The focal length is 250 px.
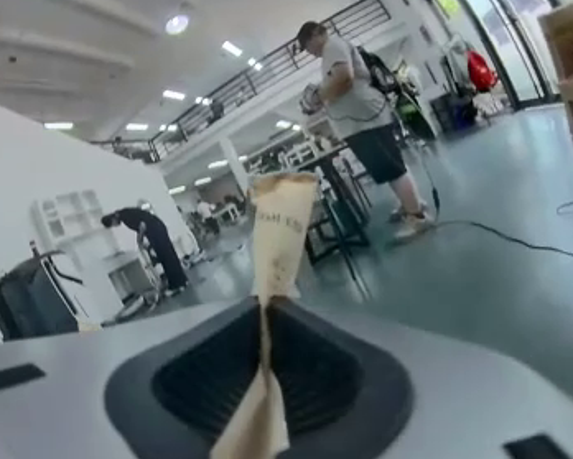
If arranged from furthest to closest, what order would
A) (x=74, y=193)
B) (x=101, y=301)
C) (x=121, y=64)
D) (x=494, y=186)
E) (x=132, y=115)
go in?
(x=132, y=115)
(x=121, y=64)
(x=74, y=193)
(x=101, y=301)
(x=494, y=186)

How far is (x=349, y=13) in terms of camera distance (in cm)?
439.1

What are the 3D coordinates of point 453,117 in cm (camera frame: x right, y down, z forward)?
(329.6, -201.7, 399.0)

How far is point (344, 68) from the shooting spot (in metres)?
1.250

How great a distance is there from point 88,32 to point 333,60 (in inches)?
276.35

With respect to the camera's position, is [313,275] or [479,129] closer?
[313,275]

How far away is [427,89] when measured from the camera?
4.597 m

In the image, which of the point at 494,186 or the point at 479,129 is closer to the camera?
the point at 494,186

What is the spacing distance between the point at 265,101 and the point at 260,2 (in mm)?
2785

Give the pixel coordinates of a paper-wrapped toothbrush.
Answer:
[275, 219]

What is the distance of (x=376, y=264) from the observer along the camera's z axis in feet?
5.085

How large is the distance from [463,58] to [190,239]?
589.6cm

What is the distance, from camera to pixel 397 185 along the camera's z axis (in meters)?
1.610

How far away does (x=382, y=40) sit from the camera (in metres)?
4.345

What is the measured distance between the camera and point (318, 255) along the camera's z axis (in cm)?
196.0

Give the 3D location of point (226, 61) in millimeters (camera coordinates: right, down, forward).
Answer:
(-1921, -5320, 6594)

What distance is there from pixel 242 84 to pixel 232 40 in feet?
4.232

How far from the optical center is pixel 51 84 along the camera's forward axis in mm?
4390
